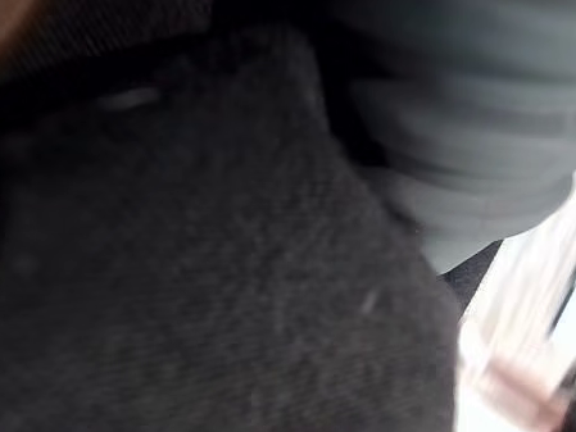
**Question:** Not the pixel distance, the real one: how far is the black cloth at [163, 357] from the point at [344, 192]? Reply in plain English.
**Answer:** About 4.0 cm.

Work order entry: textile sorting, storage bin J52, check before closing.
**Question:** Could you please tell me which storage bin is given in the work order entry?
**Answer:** The storage bin given is J52.

**Question:** From where this photo was taken, how far away is the black cloth at [163, 357]? Reply in plain English.
**Answer:** 4.9 cm from the camera.

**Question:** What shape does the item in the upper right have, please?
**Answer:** It is bulging and rounded, with curved folds running across it.

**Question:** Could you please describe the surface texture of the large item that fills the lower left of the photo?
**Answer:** It has a slightly fuzzy, finely textured surface with a few light specks.

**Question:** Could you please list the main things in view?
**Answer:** Dark fabric, folded grey-green material, bright blurry background

**Question:** Report the depth value at the point at [257, 54]. Reply in plain English.
**Answer:** It's roughly 6.8 cm from the lens.

**Question:** Can you tell if the point at [436, 357] is more than 10 cm away from the camera?
**Answer:** no

